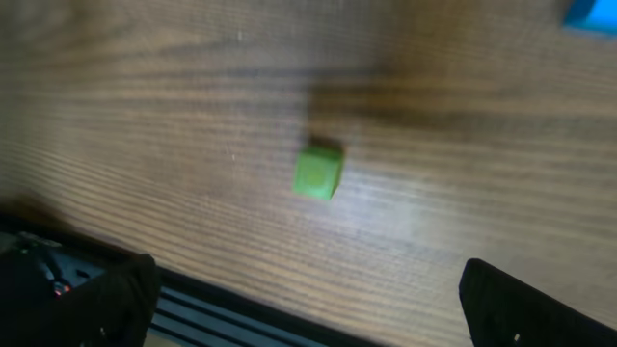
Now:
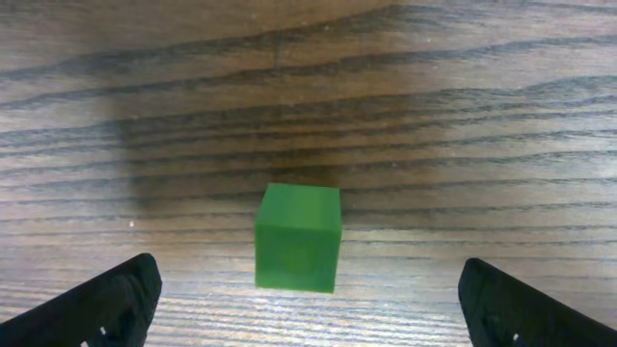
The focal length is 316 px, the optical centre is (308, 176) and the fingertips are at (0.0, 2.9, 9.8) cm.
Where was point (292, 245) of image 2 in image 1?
[313, 170]
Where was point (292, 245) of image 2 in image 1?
[313, 170]
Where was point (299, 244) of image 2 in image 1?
[316, 170]
